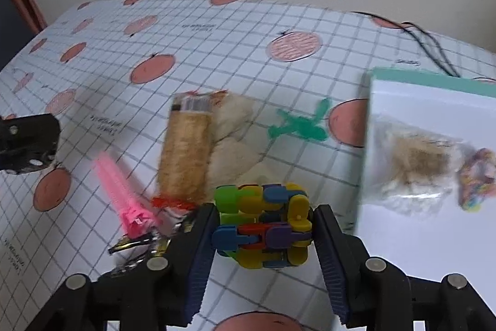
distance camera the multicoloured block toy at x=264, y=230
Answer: Around 104 mm
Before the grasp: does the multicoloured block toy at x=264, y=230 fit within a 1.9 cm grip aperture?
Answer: No
